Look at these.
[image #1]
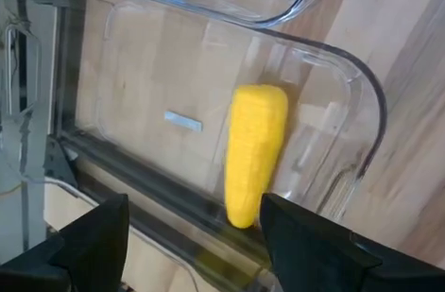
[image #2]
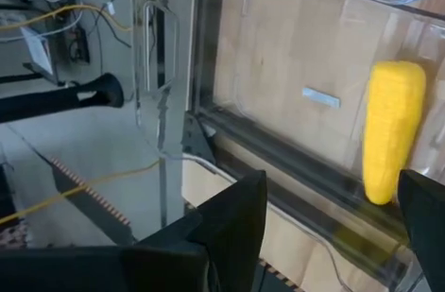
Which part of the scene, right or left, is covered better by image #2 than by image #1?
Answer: Left
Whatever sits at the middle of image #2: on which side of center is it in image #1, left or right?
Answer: Left
